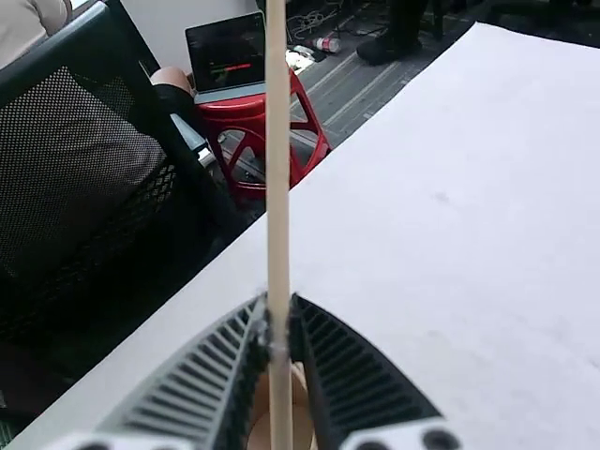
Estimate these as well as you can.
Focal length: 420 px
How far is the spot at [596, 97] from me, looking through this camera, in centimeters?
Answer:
49.7 cm
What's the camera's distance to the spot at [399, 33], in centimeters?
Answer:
207.5 cm
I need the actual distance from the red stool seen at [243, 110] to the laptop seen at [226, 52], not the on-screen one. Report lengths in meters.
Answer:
0.230 m
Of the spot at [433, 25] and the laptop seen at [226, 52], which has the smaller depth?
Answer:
the laptop seen at [226, 52]
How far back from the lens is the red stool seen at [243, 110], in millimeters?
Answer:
1276 mm
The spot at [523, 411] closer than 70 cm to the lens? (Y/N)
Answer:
Y
